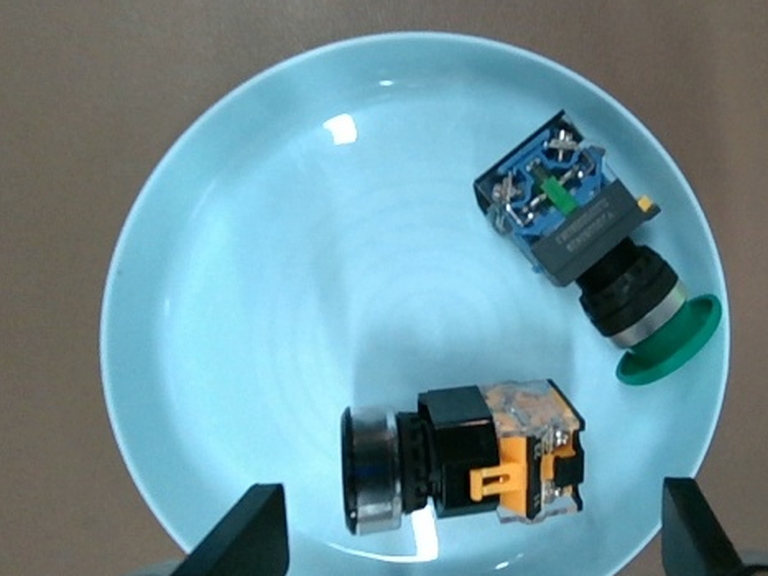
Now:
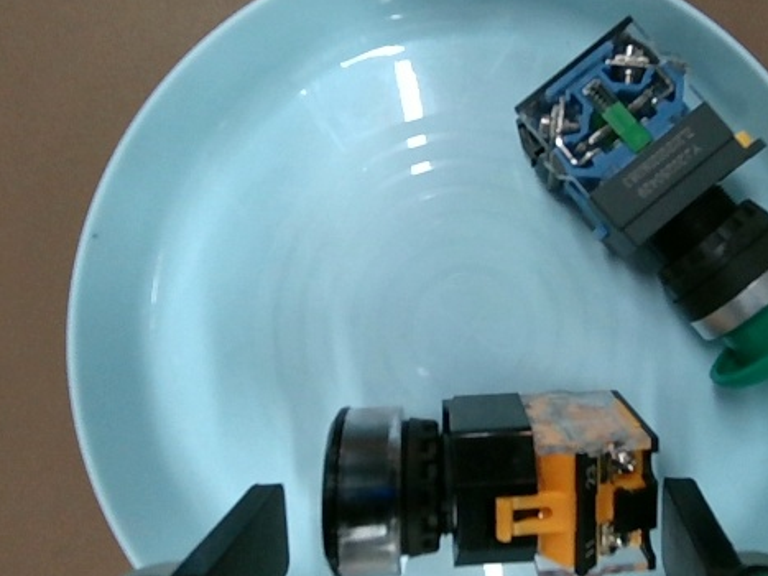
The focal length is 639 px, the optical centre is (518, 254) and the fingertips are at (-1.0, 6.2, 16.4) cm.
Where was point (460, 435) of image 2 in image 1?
[441, 426]
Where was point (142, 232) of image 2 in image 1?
[156, 263]
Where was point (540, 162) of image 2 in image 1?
[490, 211]
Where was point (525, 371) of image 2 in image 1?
[477, 366]
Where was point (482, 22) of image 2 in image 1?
[441, 91]
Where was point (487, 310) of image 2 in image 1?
[447, 321]
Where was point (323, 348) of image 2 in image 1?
[312, 352]
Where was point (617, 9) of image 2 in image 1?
[550, 90]
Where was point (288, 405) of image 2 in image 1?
[284, 399]
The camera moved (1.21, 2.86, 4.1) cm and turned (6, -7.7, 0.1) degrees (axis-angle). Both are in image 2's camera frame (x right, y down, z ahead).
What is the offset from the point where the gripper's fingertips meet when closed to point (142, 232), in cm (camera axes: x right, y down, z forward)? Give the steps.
Same point in image 1: (156, 263)
Lens distortion: small
Corrected for the turn = (156, 263) rotated by (-6, 7.7, -0.1) degrees = (260, 328)
Parallax in x = 260 − 142 = 118 px
Pixels from centre = 260 − 518 = -258 px
Depth = (focal length × move right − pixels from centre × move ahead) / parallax = (639 × 1.21 − (-258) × 4.1) / 118 = (773.19 − (-1057.8)) / 118 = 1830.99 / 118 = 15.5 cm
Right of the camera = (x − centre x) × depth / focal length = (142 − 518) × 15.5 / 639 = -9.1 cm
Down from the camera = (y − centre y) × depth / focal length = (232 − 254) × 15.5 / 639 = -0.5 cm
Offset = (right, down, depth) − fingertips = (-9.1, -0.5, 15.5) − (-1.0, 6.2, 16.4) = (-8.1, -6.7, -0.9) cm
Between the fingers? no
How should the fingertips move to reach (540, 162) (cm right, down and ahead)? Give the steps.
Same point in image 1: (490, 211)
Lens distortion: small
Corrected for the turn = (490, 211) rotated by (-6, 7.7, -0.1) degrees = (576, 278)
Parallax in y = 278 − 162 = 116 px
Pixels from centre = 278 − 254 = 24 px
Depth = (focal length × move down − pixels from centre × move ahead) / parallax = (639 × 2.86 − 24 × 4.1) / 116 = (1827.54 − 98.4) / 116 = 1729.14 / 116 = 14.9 cm
Right of the camera = (x − centre x) × depth / focal length = (540 − 518) × 14.9 / 639 = 0.5 cm
Down from the camera = (y − centre y) × depth / focal length = (162 − 254) × 14.9 / 639 = -2.1 cm
Offset = (right, down, depth) − fingertips = (0.5, -2.1, 14.9) − (-1.0, 6.2, 16.4) = (1.5, -8.3, -1.5) cm
Between the fingers? no
